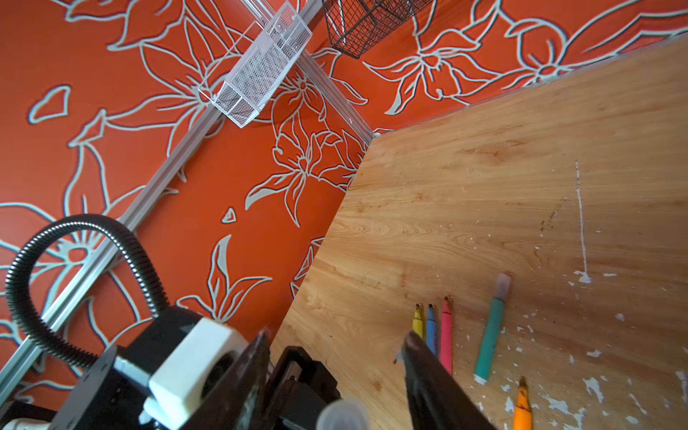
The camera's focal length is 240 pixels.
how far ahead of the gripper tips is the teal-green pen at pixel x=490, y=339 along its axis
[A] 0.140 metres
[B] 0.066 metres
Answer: A
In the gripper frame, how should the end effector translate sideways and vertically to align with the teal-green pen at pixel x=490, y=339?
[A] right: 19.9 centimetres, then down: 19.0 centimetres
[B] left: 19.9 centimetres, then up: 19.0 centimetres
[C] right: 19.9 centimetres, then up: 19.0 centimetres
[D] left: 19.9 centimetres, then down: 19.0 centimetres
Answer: A
